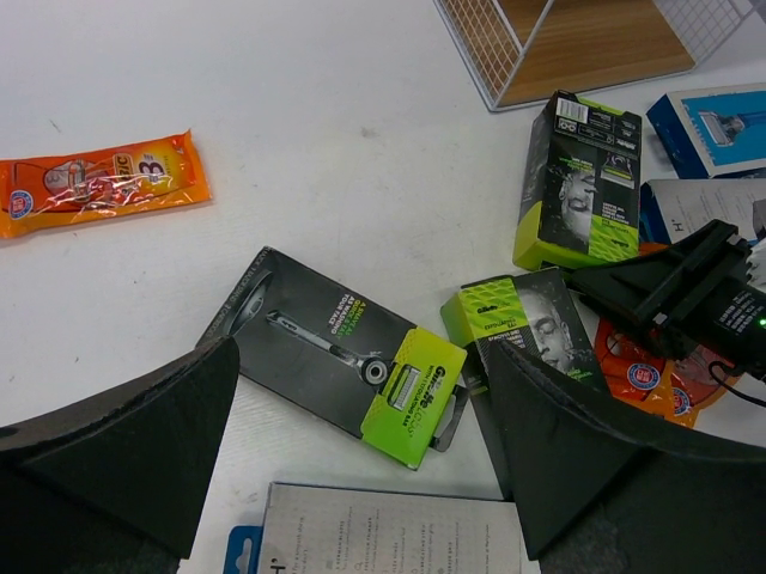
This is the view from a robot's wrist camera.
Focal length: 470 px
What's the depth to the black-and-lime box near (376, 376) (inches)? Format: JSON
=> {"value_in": 13.8}
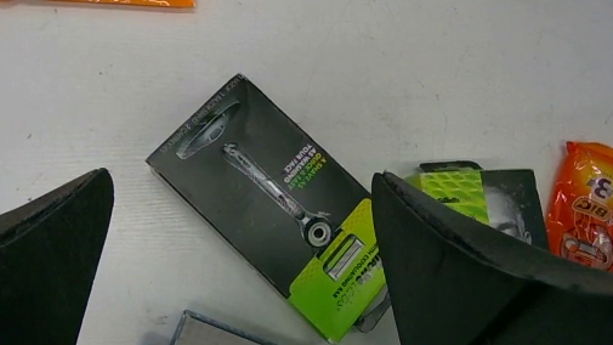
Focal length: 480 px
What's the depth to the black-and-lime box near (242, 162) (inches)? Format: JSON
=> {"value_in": 13.5}
